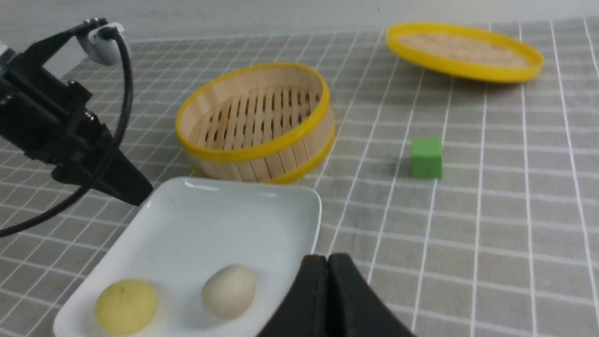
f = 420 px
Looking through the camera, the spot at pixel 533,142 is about 521 millimetres away.
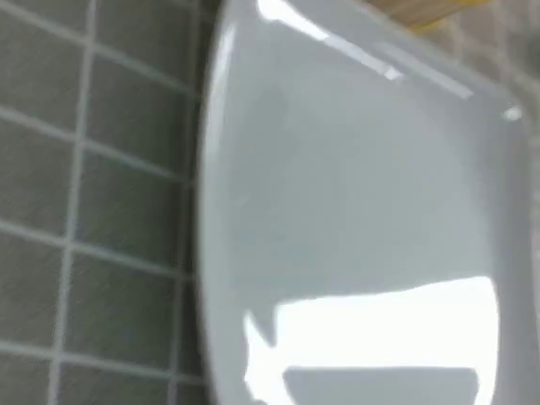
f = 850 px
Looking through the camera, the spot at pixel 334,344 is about 363 millimetres away.
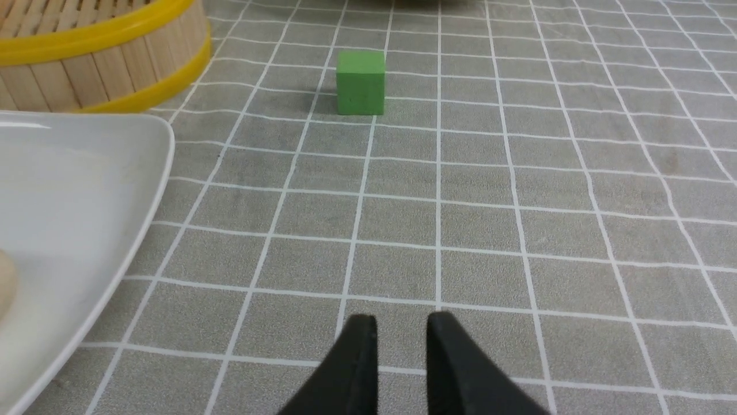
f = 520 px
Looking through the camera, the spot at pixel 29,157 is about 325 millimetres away.
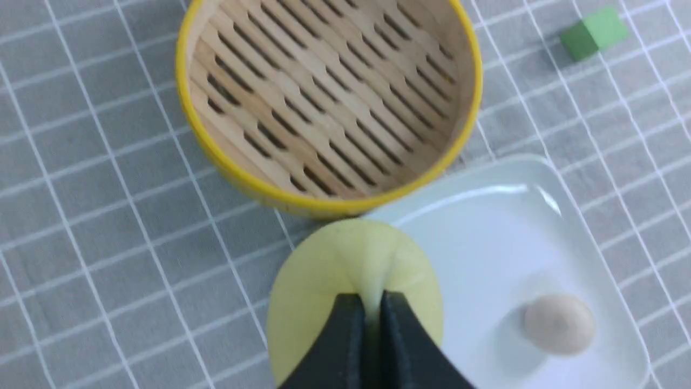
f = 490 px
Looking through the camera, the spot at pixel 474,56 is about 359 millimetres away.
